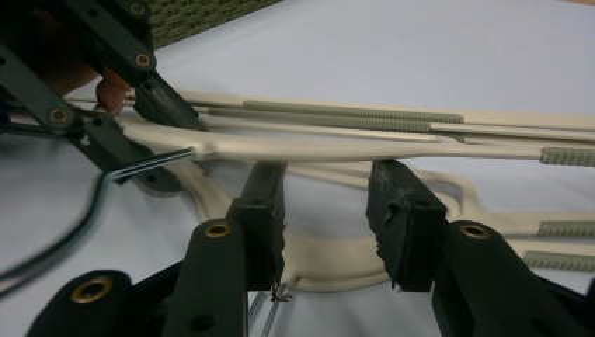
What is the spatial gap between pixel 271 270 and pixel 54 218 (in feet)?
0.597

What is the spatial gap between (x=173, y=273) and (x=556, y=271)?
0.434ft

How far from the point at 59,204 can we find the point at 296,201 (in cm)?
15.4

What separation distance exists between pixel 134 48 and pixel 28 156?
0.188 meters

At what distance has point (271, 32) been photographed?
338mm

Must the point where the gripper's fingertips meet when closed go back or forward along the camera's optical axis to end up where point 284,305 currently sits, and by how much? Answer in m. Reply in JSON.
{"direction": "forward", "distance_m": 0.018}

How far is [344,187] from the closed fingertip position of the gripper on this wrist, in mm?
62

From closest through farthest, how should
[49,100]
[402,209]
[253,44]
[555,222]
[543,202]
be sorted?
[402,209] < [49,100] < [555,222] < [543,202] < [253,44]

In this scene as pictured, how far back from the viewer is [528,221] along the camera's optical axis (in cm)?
13.1

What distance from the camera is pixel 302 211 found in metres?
0.164

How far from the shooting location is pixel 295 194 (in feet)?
0.567

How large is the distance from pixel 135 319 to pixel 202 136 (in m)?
0.053

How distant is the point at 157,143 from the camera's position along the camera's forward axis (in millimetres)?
94

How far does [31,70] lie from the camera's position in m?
0.107

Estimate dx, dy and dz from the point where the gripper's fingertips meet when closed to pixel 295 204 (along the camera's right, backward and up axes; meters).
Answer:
(-0.010, -0.056, -0.013)

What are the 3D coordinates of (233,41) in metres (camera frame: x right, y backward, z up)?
(-0.070, -0.338, 0.141)

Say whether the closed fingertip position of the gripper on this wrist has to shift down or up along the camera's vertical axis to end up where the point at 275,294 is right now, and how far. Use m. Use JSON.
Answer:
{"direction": "down", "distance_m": 0.047}

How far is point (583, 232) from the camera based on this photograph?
123mm

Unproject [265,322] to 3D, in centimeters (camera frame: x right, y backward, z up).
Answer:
(-1.3, -12.7, -6.4)

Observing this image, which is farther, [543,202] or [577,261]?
[543,202]

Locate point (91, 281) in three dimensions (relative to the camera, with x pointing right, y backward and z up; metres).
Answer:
(-0.038, -0.057, -0.021)

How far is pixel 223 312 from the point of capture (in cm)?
4.8

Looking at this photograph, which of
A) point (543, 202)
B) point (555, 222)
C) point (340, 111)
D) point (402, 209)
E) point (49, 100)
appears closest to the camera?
point (402, 209)

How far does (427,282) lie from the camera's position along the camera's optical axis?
0.244ft

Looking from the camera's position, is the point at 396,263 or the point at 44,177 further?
the point at 44,177

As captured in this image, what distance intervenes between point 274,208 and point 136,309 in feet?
0.114

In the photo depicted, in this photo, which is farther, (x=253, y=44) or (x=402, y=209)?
(x=253, y=44)
